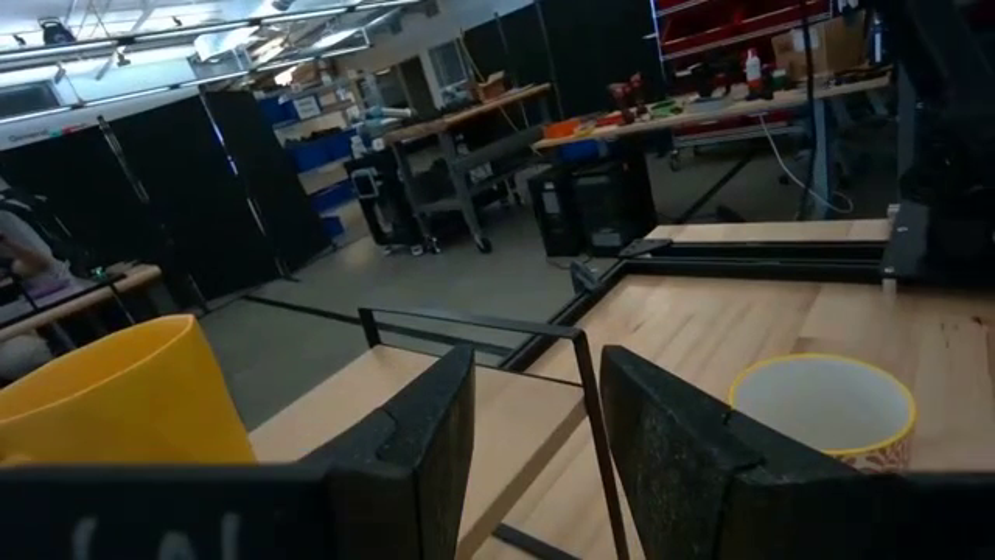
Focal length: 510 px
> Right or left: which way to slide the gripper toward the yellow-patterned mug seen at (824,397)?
Right.
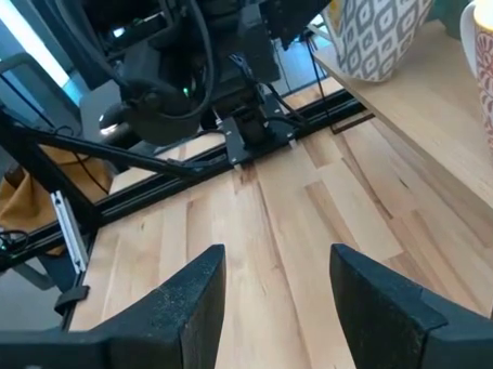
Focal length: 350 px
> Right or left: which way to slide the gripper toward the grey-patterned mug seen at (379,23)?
Right.
